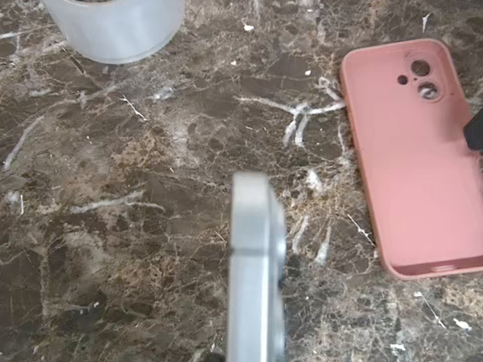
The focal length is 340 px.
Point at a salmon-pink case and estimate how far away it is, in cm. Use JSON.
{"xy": [438, 220], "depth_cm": 21.9}
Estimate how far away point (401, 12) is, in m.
0.266
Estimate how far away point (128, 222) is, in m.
0.220
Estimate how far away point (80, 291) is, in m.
0.209
